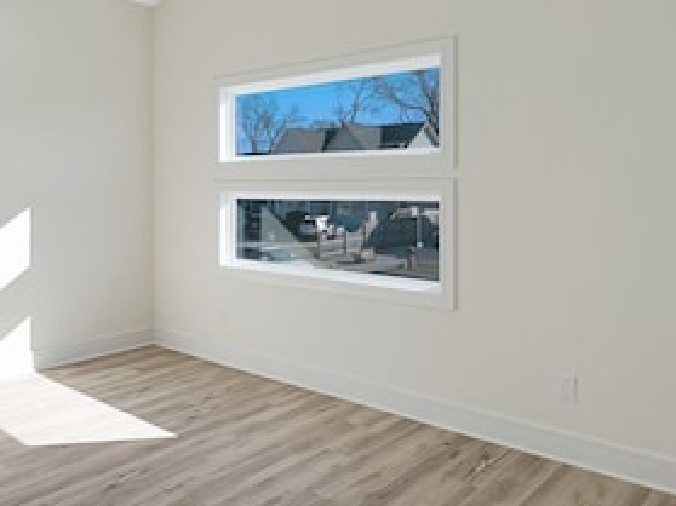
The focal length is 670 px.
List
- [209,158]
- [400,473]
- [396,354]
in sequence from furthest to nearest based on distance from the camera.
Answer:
[209,158] > [396,354] > [400,473]

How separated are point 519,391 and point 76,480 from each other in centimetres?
224

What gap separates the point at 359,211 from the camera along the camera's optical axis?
14.2 ft

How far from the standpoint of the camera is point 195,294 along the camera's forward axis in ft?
16.8

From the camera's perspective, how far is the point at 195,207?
199 inches

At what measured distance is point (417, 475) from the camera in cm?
335

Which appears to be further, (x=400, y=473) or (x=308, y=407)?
(x=308, y=407)

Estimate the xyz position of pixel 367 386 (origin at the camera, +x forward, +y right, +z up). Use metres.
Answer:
(4.25, 0.13, -0.78)

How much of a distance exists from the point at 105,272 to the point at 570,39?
3506 millimetres

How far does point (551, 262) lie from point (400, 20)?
1569 millimetres

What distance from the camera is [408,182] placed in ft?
13.1

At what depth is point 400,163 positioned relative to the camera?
159 inches

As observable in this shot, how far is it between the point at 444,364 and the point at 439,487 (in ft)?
2.81

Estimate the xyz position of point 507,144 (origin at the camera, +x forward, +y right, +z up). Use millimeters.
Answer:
(3661, 841, 583)

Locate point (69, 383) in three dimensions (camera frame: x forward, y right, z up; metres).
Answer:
(4.32, -1.81, -0.87)

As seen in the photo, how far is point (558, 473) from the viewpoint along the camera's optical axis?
11.5 ft

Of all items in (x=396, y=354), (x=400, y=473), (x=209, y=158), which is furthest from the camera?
(x=209, y=158)

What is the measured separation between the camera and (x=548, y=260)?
3609mm

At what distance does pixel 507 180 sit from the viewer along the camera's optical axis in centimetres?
368

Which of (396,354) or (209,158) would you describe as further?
(209,158)

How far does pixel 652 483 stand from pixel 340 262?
6.49ft

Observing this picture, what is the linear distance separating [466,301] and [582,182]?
0.86 metres

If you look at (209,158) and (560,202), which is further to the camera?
(209,158)
